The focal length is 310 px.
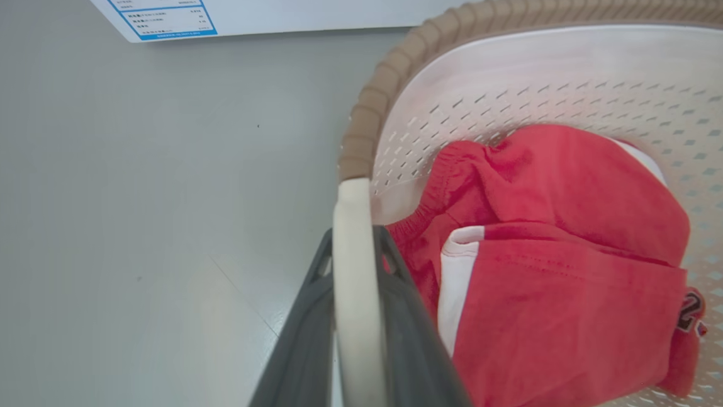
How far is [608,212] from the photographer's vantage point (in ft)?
0.613

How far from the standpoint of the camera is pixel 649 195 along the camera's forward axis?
19.3cm

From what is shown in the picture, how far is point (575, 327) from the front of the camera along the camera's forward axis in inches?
6.54

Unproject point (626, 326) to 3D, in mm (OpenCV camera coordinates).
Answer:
(150, 70, 171)

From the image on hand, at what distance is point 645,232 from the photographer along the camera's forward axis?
188 millimetres

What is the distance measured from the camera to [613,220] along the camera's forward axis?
18.8 cm

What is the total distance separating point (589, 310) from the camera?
169mm

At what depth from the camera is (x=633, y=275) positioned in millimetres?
174

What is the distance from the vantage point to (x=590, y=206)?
0.185 metres

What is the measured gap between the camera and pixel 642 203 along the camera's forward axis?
0.191m
